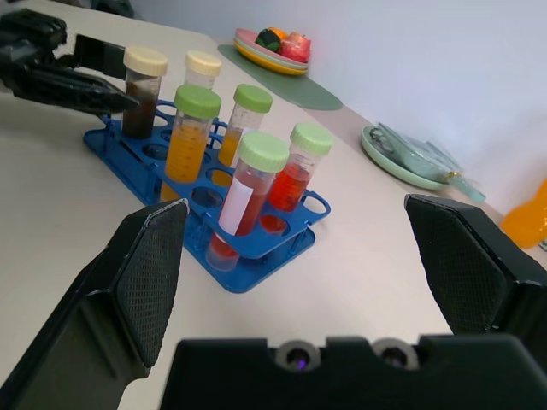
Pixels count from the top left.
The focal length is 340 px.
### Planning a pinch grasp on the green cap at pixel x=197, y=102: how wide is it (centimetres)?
3.3cm.

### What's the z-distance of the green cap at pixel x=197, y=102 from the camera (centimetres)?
24.5cm.

